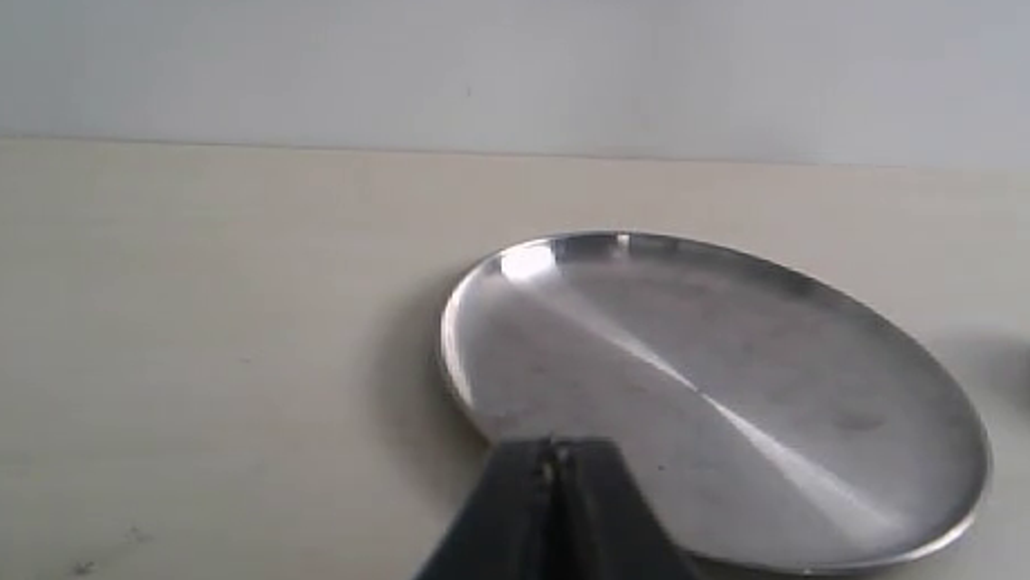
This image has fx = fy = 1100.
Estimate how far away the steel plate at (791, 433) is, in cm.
51.9
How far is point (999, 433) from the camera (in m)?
0.545
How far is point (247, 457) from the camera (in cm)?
43.1
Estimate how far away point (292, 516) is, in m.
0.408
